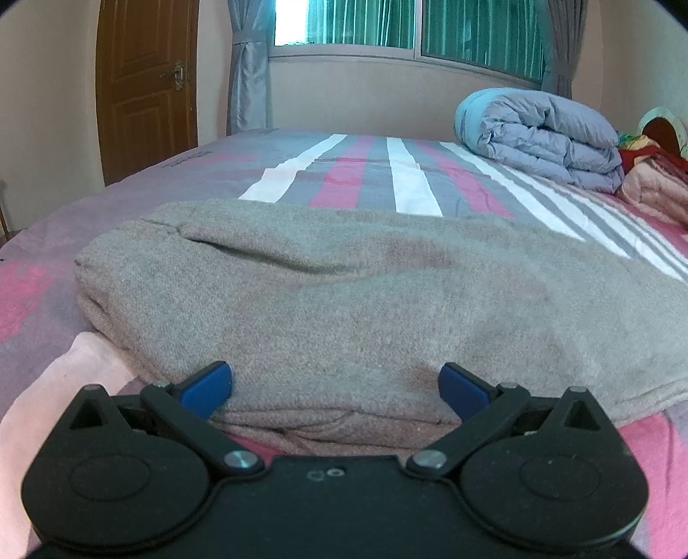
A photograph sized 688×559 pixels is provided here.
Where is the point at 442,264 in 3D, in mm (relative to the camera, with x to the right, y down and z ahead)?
(75, -20, 223)

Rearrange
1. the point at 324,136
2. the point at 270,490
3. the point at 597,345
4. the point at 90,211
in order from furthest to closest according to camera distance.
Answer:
1. the point at 324,136
2. the point at 90,211
3. the point at 597,345
4. the point at 270,490

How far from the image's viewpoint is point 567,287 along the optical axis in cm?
21.3

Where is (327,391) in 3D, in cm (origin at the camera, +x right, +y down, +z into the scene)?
(-0.4, 4.0, 12.5)

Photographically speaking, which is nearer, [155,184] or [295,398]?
[295,398]

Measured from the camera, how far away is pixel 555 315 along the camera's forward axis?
18.0 cm

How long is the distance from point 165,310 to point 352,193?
1.022ft

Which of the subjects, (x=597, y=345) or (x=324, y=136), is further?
(x=324, y=136)

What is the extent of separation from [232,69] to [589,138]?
163.3cm

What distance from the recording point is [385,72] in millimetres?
1413

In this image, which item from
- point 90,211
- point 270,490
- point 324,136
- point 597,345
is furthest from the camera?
point 324,136

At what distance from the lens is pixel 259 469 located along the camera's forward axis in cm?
5.9

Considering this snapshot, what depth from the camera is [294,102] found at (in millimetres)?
1515

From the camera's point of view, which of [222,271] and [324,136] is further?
[324,136]

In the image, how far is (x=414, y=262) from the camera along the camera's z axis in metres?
0.222

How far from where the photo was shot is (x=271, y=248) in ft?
0.699

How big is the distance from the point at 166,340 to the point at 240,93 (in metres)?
1.672

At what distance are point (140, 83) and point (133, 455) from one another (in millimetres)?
2278

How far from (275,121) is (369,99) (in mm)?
523

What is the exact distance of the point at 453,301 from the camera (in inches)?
7.33

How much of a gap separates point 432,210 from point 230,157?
47.6cm

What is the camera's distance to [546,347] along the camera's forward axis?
0.152 m

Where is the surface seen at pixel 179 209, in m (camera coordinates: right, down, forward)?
(-0.129, -0.067, 0.233)
